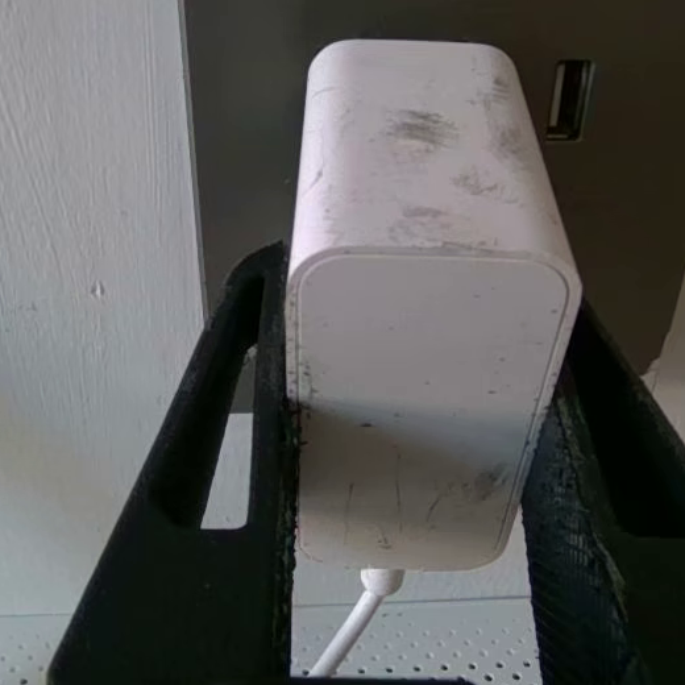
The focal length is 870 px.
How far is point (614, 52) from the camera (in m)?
0.13
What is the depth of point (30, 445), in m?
0.18
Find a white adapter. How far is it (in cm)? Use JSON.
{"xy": [431, 352], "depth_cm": 9.6}
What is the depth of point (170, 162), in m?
0.15
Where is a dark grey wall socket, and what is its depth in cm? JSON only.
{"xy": [665, 25], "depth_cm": 13.3}
